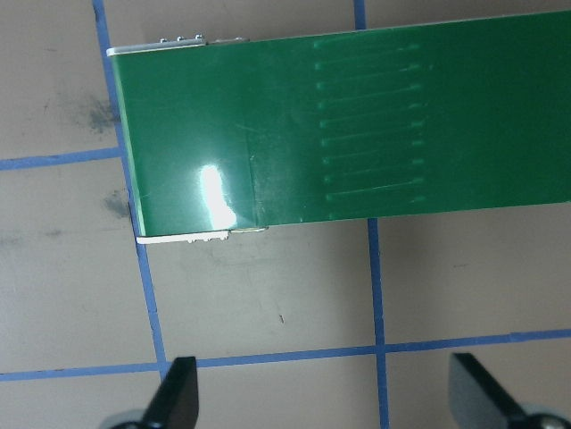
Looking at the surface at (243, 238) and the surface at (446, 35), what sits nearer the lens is the surface at (446, 35).
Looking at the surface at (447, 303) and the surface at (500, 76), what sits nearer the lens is the surface at (500, 76).
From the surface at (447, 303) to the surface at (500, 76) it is 23.1 centimeters.
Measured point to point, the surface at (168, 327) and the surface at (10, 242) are 18.9 centimeters apart.
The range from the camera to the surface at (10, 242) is 43.6 centimeters.
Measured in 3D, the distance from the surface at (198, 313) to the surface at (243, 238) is 9.8 centimeters.
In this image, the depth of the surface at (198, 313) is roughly 44.6 centimeters.
